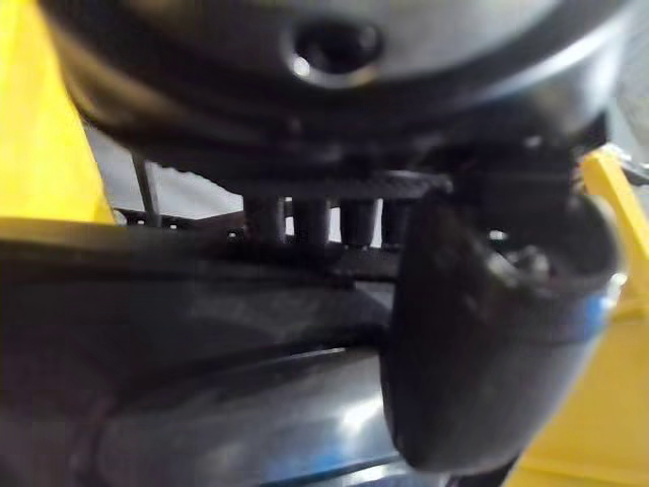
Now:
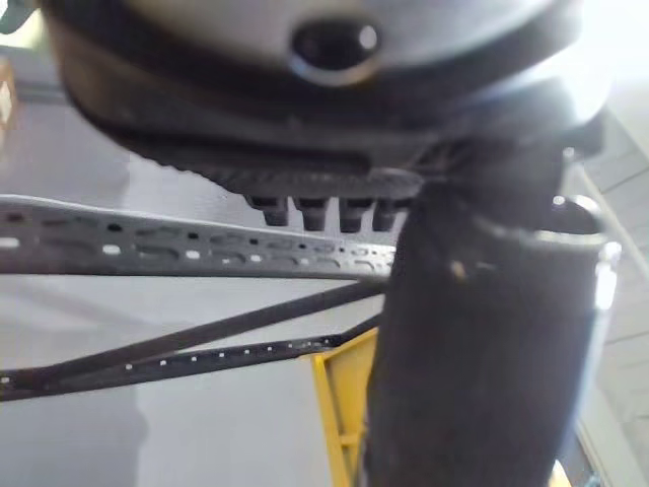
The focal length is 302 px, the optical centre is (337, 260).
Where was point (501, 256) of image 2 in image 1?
moved
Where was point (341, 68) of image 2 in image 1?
moved
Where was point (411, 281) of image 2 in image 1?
on the gripper
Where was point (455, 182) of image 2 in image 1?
on the gripper
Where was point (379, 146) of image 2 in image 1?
on the gripper
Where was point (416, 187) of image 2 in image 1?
on the gripper
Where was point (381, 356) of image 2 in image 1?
on the gripper
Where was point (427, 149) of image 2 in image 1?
on the gripper
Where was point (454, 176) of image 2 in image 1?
on the gripper
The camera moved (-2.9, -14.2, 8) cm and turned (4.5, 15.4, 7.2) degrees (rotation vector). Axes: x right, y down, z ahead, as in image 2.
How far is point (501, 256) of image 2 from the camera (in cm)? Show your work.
In image 1: it moved, so can't triangulate
Depth by eye ≈ 4.2 cm
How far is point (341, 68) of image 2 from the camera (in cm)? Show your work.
In image 1: it moved, so can't triangulate
Depth by eye ≈ 4.2 cm
